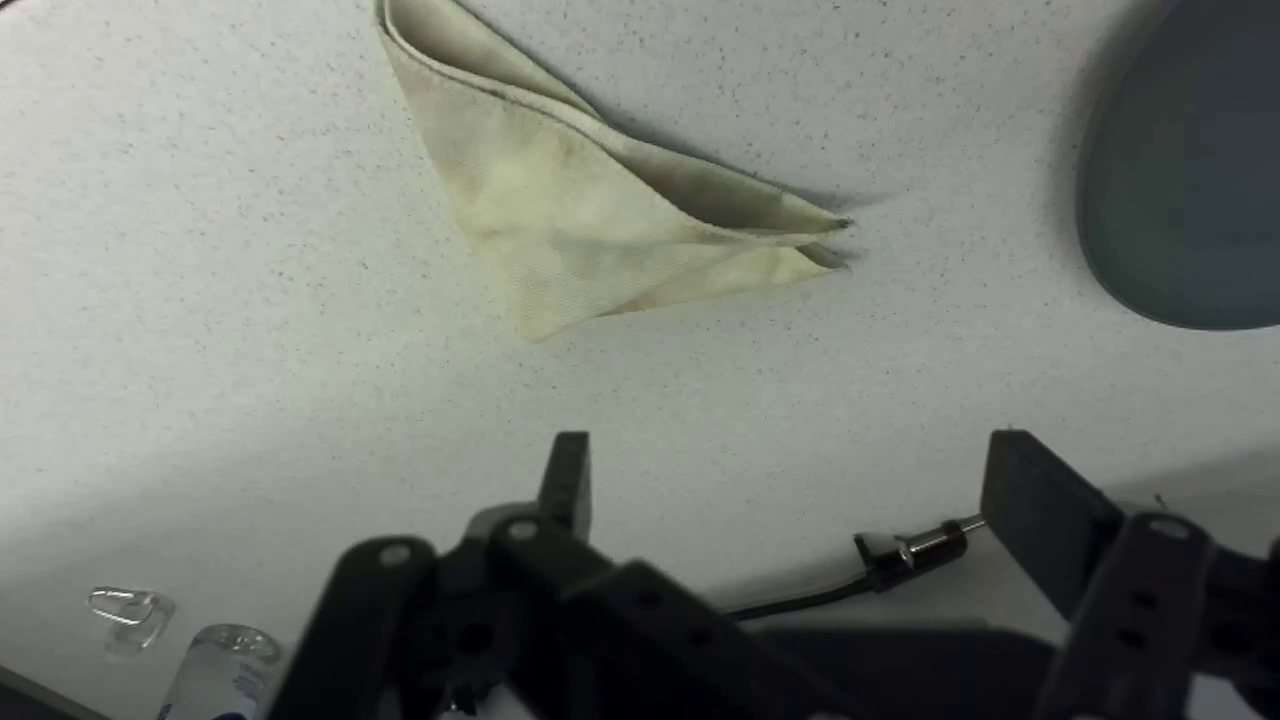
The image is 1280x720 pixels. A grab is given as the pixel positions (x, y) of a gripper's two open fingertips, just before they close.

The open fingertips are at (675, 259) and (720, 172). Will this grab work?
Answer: Yes

